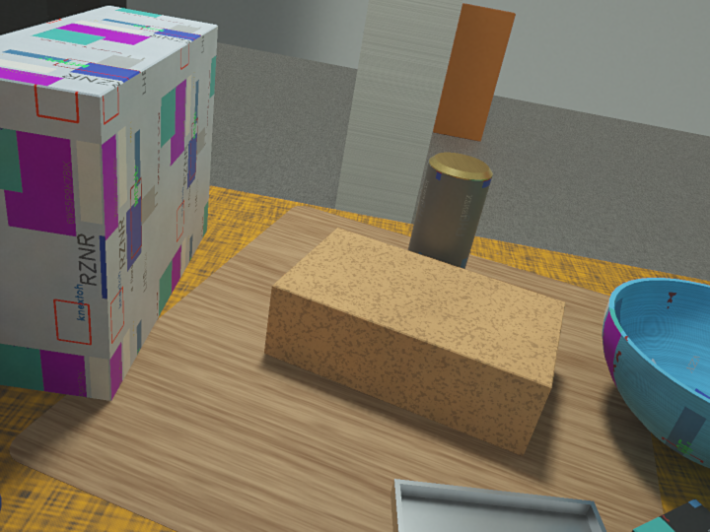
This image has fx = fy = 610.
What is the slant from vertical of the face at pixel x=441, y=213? 0°
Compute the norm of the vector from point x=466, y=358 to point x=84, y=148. 252 mm
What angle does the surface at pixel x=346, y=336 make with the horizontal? 90°
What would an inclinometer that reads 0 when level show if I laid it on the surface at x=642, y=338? 50°
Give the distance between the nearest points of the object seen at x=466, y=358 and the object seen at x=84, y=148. 86 mm
